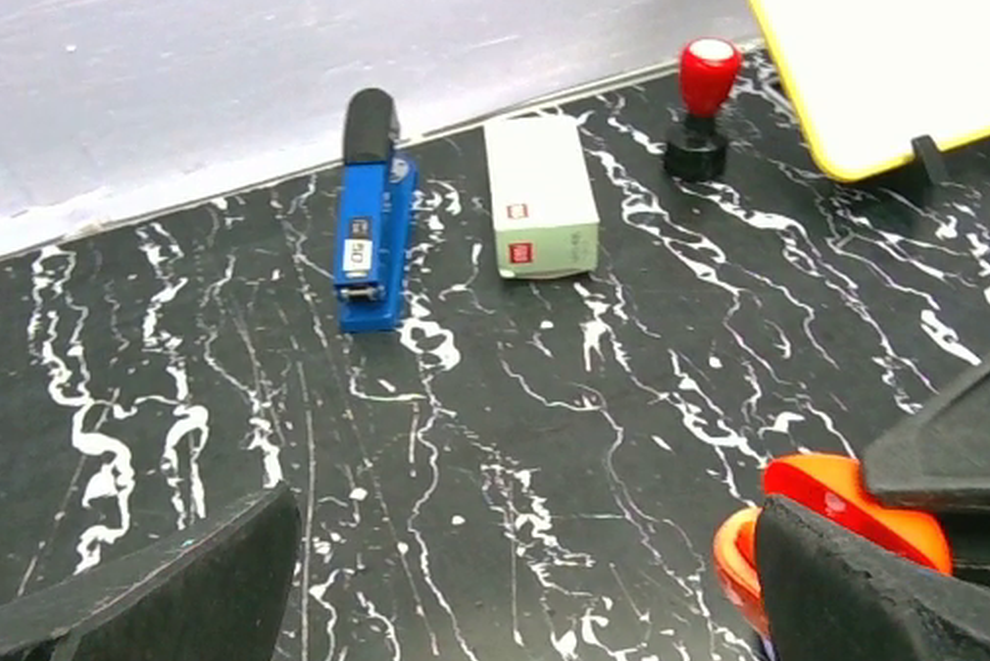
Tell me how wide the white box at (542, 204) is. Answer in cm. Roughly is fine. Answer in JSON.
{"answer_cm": 5}
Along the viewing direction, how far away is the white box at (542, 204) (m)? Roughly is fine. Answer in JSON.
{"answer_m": 0.42}
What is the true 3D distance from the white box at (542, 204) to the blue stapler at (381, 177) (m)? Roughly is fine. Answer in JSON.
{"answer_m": 0.09}
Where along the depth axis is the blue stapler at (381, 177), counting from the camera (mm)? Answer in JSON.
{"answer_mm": 423}
